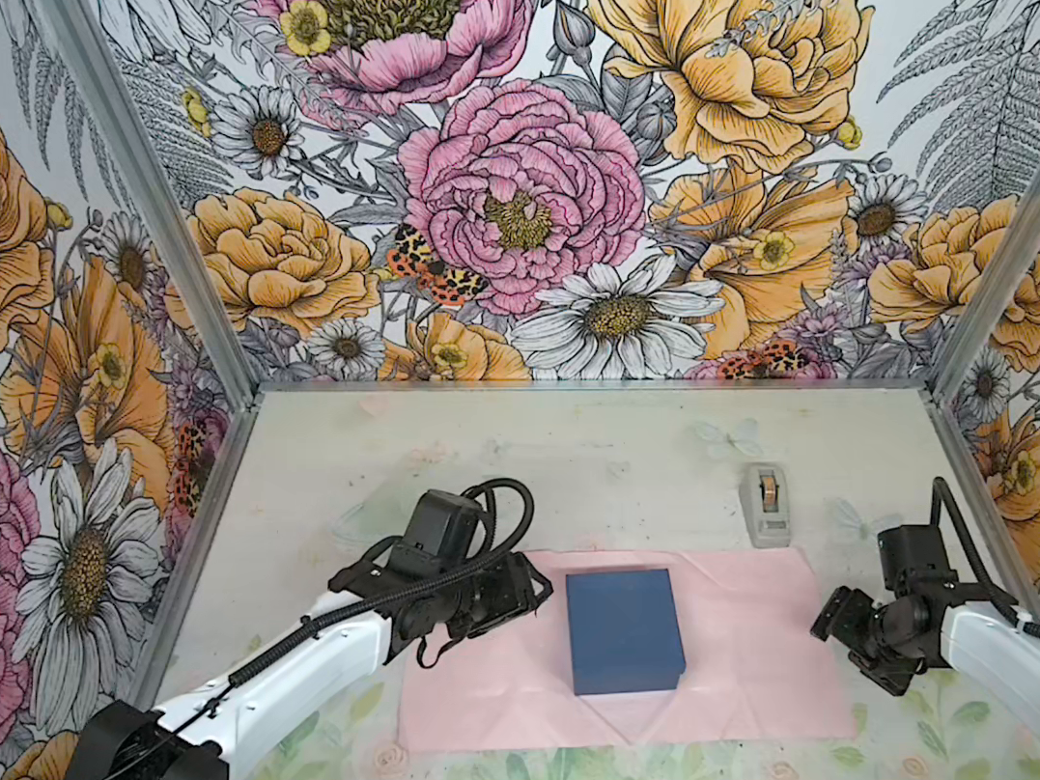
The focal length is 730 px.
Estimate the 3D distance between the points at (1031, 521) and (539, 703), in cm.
75.5
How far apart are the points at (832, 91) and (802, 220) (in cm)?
17.9
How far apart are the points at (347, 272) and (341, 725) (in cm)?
65.5
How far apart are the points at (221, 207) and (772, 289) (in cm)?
81.9
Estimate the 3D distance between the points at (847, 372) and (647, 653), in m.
0.695
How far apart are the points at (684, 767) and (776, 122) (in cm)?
81.2
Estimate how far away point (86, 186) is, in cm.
87.0
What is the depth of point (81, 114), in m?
0.872
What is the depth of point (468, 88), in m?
0.918
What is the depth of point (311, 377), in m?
1.289
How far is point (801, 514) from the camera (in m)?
1.081
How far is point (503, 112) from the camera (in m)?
0.939
